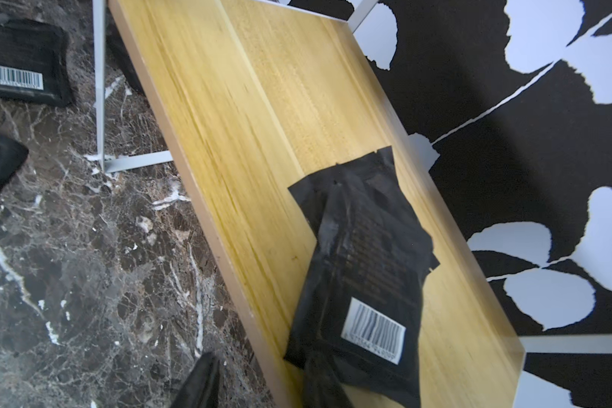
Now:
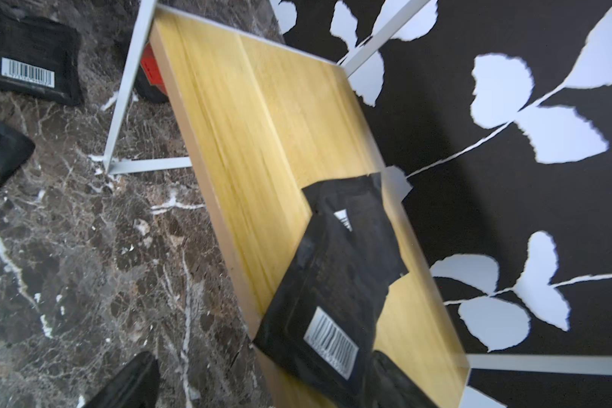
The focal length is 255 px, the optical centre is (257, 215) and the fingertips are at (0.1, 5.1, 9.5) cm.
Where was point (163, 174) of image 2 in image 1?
[163, 168]
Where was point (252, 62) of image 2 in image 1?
[233, 20]
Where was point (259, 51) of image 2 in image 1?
[241, 7]
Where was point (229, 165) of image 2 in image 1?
[208, 138]
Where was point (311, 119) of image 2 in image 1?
[312, 84]
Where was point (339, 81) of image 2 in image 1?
[342, 38]
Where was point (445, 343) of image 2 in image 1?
[491, 325]
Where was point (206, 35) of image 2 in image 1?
out of view
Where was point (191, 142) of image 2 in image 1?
[161, 115]
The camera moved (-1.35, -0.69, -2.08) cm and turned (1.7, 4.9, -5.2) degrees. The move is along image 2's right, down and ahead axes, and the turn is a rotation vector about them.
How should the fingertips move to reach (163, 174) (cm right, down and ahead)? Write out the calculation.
Same point in image 1: (163, 168)
Lens distortion: small
With the camera's turn undone = (163, 168) rotated by (-1.7, -4.9, 5.2) degrees = (143, 165)
Shift in x = 143 - 163 = -20 px
Pixels from centre = 143 - 257 = -114 px
Depth = (focal length * move right - pixels from centre * move ahead) / shift = (255 * (-1.35) - (-114) * (-2.08)) / (-20) = (-344.25 - 237.12) / (-20) = -581.37 / (-20) = 29.1 cm
Right of the camera ~ -10.7 cm
Down from the camera ~ -4.3 cm
From the fingertips = (right, down, depth) - fingertips = (-10.7, -4.3, 29.1) - (0.1, 5.1, 9.5) = (-10.8, -9.4, 19.6) cm
Would the fingertips close on that exact spot? no
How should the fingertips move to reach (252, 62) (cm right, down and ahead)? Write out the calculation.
Same point in image 1: (233, 20)
Lens distortion: small
With the camera's turn undone = (233, 20) rotated by (-1.7, -4.9, 5.2) degrees = (229, 28)
Shift in y = 28 - 62 = -34 px
Pixels from centre = 28 - 215 = -187 px
Depth = (focal length * move down - pixels from centre * move ahead) / shift = (255 * (-0.69) - (-187) * (-2.08)) / (-34) = (-175.95 - 388.96) / (-34) = -564.91 / (-34) = 16.6 cm
Right of the camera ~ -0.3 cm
Down from the camera ~ -9.3 cm
From the fingertips = (right, down, depth) - fingertips = (-0.3, -9.3, 16.6) - (0.1, 5.1, 9.5) = (-0.4, -14.4, 7.1) cm
Would the fingertips close on that exact spot? no
